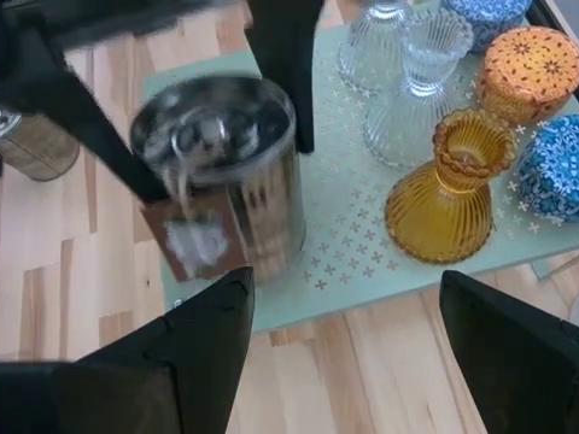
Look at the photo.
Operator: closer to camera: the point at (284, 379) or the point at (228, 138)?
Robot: the point at (228, 138)
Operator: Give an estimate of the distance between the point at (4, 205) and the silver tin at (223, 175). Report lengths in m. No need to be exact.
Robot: 0.46 m
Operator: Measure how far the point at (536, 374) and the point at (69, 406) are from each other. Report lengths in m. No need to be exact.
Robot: 0.07 m
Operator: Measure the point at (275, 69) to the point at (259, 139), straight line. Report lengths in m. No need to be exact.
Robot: 0.04 m
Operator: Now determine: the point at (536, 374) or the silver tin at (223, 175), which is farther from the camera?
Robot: the silver tin at (223, 175)
